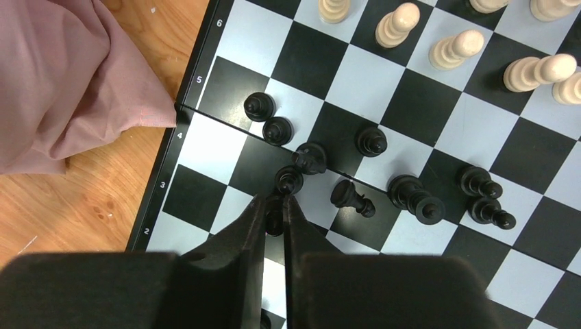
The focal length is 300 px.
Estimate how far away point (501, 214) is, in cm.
13.9
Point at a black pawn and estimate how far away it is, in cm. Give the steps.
Position in the image: (345, 198)
Endpoints: (335, 186), (367, 217)
Size in the image = √((367 − 335)² + (217 − 186)²) = 45 px
Physical size ≈ 2.4 cm
Depth = focal length × physical size / size in the image = 300 × 2.4 / 45 = 16.0 cm
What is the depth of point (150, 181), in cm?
17.5
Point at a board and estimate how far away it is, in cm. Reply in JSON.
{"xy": [345, 86], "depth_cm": 15.6}
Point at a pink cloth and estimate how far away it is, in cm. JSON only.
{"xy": [83, 92], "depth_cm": 15.5}
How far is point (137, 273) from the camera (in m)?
0.032
